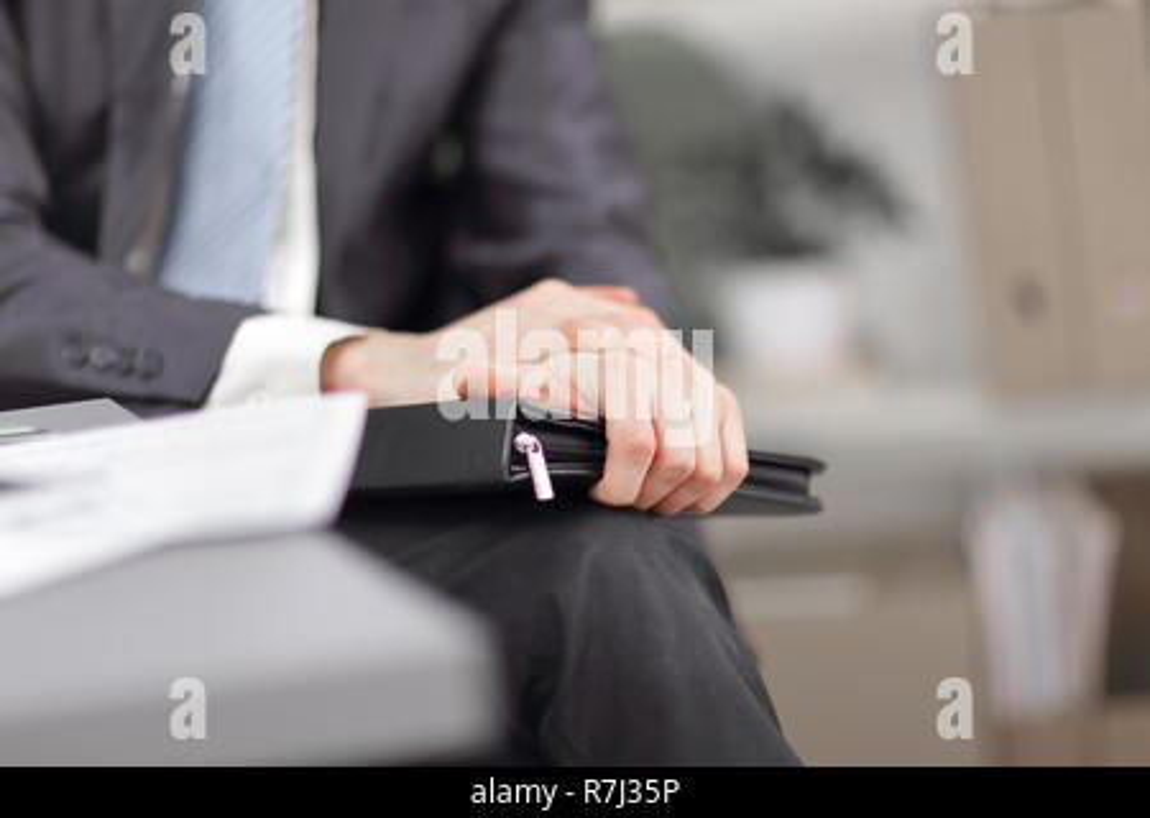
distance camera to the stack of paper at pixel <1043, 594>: 255 cm
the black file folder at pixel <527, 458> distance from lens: 98 cm
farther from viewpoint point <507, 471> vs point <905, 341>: point <905, 341>
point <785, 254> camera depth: 308 cm
